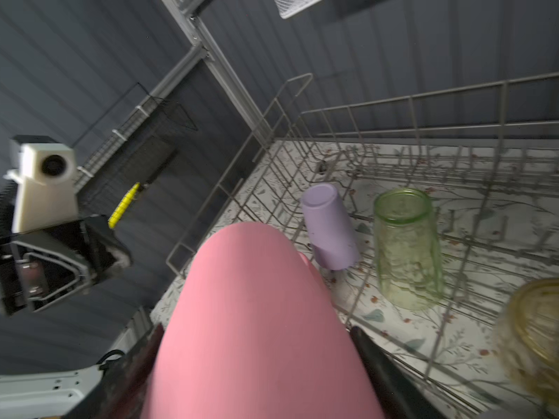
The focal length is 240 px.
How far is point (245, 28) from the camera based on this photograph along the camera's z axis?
1.968 ft

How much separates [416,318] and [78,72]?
84.3cm

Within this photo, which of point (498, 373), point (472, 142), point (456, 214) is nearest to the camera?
point (498, 373)

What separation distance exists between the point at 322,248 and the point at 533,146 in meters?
0.374

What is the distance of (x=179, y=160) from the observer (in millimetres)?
735

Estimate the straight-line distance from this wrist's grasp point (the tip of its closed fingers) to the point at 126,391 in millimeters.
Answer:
47

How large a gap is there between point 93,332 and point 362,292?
0.779 metres

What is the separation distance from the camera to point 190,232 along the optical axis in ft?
2.651

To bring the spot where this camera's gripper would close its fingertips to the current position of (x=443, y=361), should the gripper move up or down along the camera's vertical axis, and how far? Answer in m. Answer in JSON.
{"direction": "down", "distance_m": 0.134}

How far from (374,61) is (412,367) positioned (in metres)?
0.545

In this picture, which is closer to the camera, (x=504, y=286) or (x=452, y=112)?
(x=504, y=286)

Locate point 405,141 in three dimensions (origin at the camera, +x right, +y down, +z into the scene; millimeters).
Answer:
(280, -143, 553)

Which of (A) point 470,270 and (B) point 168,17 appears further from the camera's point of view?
(B) point 168,17

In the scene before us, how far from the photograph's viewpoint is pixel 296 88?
669mm

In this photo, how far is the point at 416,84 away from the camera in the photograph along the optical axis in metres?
0.479

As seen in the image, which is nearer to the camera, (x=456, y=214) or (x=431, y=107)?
(x=456, y=214)

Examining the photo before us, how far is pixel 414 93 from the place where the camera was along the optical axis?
0.497 m

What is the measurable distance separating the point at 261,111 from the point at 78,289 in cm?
78.5

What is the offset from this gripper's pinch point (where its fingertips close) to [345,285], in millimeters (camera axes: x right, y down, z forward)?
(126, 81, 350)

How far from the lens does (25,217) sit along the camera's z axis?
18.5cm

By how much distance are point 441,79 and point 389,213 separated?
323 millimetres

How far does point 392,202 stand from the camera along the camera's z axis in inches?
11.48

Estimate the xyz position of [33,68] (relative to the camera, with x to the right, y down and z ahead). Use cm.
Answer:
(-55.2, -29.5, 47.2)

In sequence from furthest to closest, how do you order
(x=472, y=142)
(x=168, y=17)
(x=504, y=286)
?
1. (x=168, y=17)
2. (x=472, y=142)
3. (x=504, y=286)

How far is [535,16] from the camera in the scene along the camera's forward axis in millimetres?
331

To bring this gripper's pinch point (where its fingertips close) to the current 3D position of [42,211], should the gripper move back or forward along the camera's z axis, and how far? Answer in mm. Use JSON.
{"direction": "forward", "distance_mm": 98}

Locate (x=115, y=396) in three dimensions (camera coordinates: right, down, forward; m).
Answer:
(-0.046, 0.049, 0.063)
